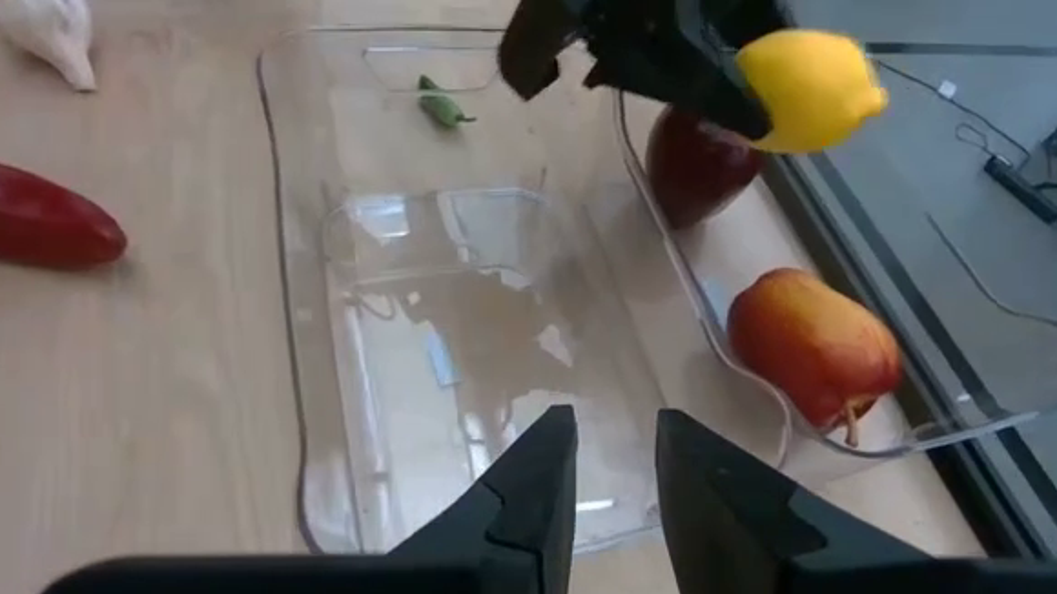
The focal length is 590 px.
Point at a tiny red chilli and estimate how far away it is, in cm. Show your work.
Location: (42, 228)
Edges: (38, 265), (55, 185)
Apparent size = √((55 − 38)² + (265 − 185)²) = 82 px
Real size ≈ 4.1 cm
Distance from the camera = focal length × real size ÷ apparent size = 590 × 4.1 ÷ 82 = 29.5 cm
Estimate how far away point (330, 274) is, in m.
0.33
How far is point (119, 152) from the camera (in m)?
0.34
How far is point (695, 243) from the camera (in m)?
0.40
